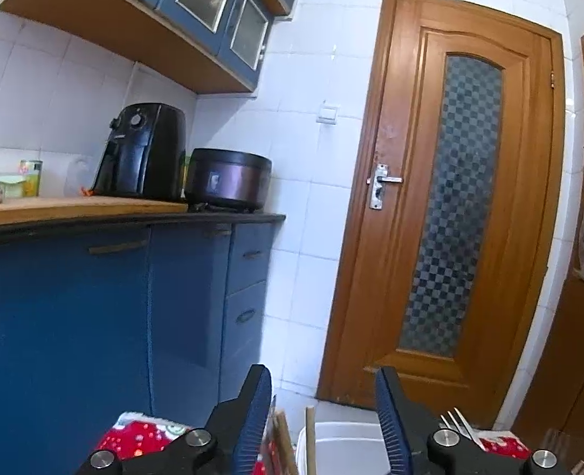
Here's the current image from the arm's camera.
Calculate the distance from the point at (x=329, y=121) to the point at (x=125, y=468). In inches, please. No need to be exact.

55 inches or so.

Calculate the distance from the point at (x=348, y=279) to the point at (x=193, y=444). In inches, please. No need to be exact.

50 inches or so.

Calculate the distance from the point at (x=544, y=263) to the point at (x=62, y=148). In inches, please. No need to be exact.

71 inches or so.

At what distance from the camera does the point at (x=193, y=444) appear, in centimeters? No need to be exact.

7 centimeters.

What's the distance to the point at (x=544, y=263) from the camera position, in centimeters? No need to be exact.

Depth: 108 centimeters.

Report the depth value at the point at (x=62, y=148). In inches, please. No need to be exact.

That's 33 inches.

